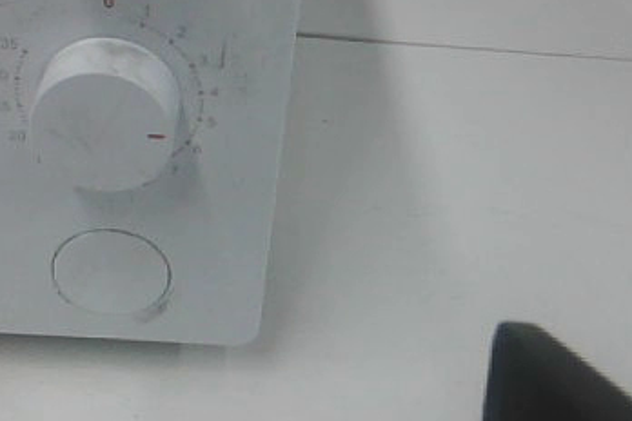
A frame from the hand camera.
Measure the gap from the fingertips to the round button at (108, 269). In inches, please. Leave out the unit.
6
